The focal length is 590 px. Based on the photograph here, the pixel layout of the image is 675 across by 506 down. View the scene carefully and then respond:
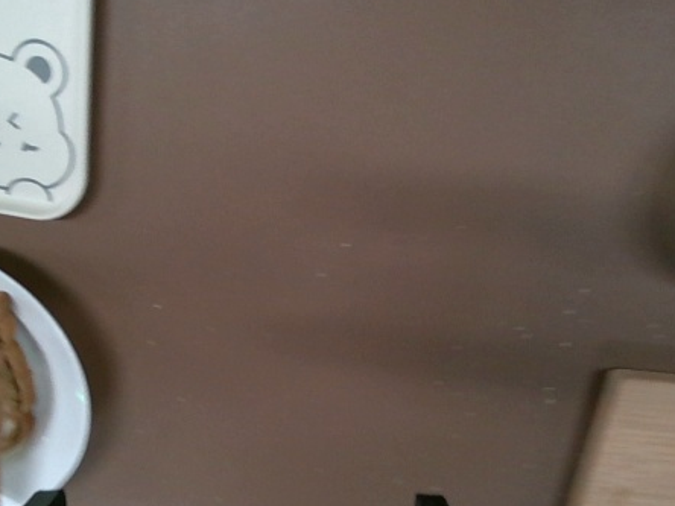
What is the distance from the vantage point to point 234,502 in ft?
1.495

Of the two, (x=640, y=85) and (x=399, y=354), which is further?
(x=399, y=354)

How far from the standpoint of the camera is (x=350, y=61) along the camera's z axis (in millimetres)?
366

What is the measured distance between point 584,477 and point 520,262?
0.565 feet

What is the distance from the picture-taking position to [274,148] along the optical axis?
38.0 cm

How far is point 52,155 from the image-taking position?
376 millimetres

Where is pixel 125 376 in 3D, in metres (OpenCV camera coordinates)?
(-0.160, 0.093, 0.425)

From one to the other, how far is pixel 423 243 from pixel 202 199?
0.488 ft

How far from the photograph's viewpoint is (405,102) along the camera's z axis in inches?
14.67

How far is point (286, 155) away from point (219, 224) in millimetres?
64

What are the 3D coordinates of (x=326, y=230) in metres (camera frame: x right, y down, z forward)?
(-0.008, -0.015, 0.394)

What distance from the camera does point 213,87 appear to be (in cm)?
37.0

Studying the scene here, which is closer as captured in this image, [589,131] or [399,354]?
[589,131]

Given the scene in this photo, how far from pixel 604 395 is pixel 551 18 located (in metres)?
0.252

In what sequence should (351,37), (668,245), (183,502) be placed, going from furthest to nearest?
(183,502) > (668,245) > (351,37)

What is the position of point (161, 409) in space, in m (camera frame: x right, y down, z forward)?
(-0.134, 0.120, 0.433)

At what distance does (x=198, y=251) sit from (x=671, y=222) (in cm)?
30.6

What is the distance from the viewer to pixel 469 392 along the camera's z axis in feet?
1.397

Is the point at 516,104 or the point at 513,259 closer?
the point at 516,104

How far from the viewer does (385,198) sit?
388 millimetres

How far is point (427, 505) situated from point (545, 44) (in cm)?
30.7

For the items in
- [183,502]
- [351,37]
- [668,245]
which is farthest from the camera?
[183,502]

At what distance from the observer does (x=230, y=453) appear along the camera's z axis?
1.453 feet
